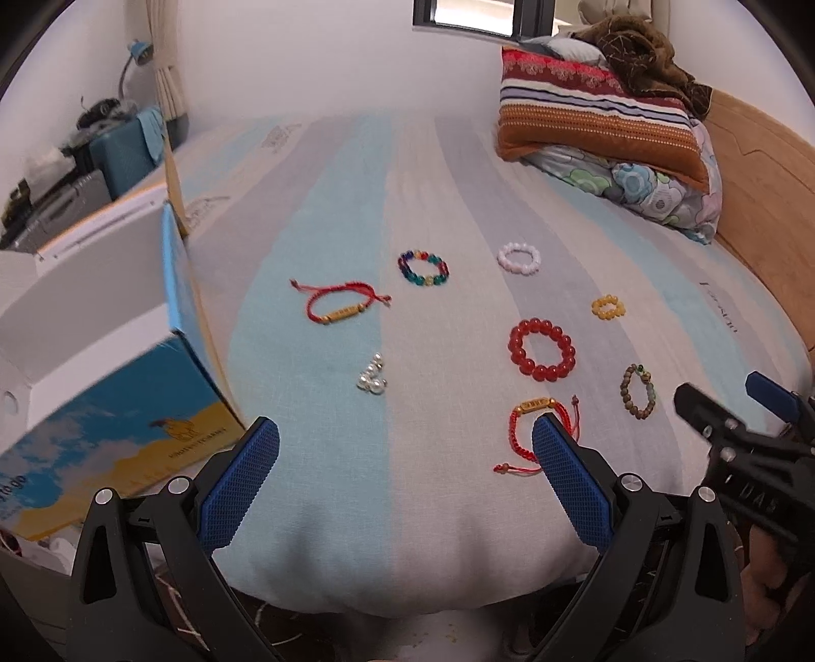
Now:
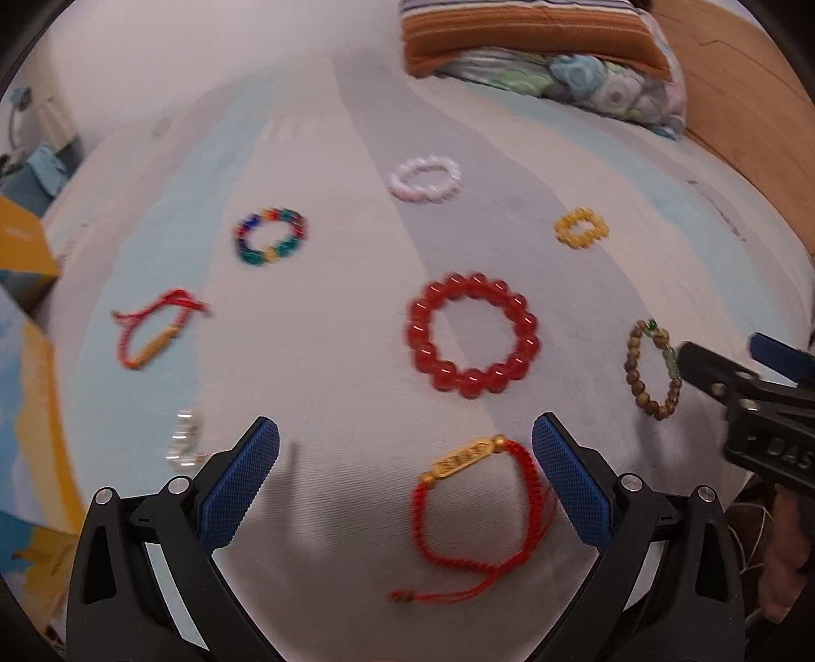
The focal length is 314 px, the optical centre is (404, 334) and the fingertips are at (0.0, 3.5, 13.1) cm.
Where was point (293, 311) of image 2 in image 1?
[445, 317]
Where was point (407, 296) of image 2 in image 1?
[511, 325]
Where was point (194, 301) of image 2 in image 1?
[375, 293]
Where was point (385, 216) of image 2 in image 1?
[495, 276]
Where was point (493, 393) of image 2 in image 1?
[549, 381]
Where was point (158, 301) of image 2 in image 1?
[339, 285]
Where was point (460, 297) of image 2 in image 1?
[536, 332]
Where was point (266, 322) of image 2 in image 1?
[429, 318]
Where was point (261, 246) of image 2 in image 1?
[417, 273]
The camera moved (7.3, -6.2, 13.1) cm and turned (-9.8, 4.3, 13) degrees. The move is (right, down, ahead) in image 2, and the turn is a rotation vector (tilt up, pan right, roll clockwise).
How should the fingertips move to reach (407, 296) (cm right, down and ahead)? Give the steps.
Match in image 1: (511, 325)
Lens distortion: too large to triangulate
Depth by eye ≈ 18.0 cm
Right of the camera = (x - centre x) · depth / focal length = (407 - 404) · 18.0 / 314 = 0.2 cm
Down from the camera = (y - centre y) · depth / focal length = (296 - 334) · 18.0 / 314 = -2.2 cm
From the fingertips = (right, down, depth) - fingertips = (0.2, -2.2, 18.0) - (0.0, 3.5, 13.1) = (0.2, -5.7, 4.9) cm
Between the fingers? no
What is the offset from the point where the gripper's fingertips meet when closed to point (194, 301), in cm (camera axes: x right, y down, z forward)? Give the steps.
Match in image 1: (375, 293)
Lens distortion: too large to triangulate
Depth by eye ≈ 17.5 cm
Right of the camera ≈ -14.0 cm
Down from the camera ≈ -2.2 cm
From the fingertips = (right, down, depth) - fingertips = (-14.0, -2.2, 17.5) - (0.0, 3.5, 13.1) = (-14.0, -5.7, 4.4) cm
Between the fingers? no
